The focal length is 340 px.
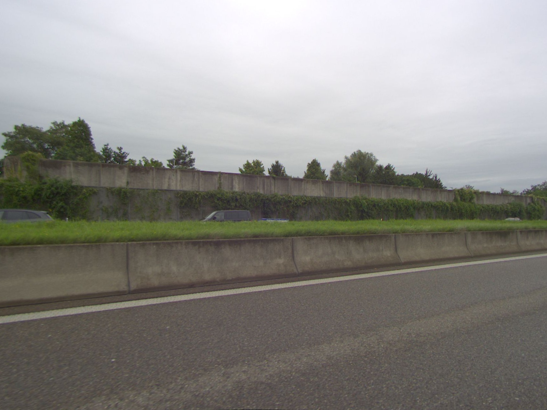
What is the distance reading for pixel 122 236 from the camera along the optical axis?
5.81 metres

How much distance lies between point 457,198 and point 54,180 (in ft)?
211

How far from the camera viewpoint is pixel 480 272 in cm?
816

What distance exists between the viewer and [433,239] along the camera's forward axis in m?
10.5

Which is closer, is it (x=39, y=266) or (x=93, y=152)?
(x=39, y=266)

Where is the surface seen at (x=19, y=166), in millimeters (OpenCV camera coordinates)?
(-21944, -3178, 28023)

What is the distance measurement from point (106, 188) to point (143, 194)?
11.3ft

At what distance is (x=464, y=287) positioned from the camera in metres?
6.59

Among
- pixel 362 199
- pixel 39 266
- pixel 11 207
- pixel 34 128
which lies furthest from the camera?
pixel 362 199

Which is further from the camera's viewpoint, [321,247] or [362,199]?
[362,199]

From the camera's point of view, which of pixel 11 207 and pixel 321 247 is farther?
pixel 11 207

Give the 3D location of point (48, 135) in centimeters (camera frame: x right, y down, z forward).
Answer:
(-2754, -817, 3983)

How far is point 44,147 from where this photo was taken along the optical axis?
40.6m

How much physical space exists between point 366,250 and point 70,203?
29.2 meters

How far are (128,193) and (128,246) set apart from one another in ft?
96.6

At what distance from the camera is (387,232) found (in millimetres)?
9406

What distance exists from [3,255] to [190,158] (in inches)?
1971

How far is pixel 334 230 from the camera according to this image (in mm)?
8517

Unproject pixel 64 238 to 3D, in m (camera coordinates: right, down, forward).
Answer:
(-3.41, 0.53, 5.32)

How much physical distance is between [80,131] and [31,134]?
1212cm

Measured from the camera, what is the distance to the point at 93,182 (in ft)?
102

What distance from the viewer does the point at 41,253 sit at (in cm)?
500

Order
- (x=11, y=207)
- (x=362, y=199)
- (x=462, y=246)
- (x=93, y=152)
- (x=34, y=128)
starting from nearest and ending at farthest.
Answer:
1. (x=462, y=246)
2. (x=11, y=207)
3. (x=93, y=152)
4. (x=34, y=128)
5. (x=362, y=199)
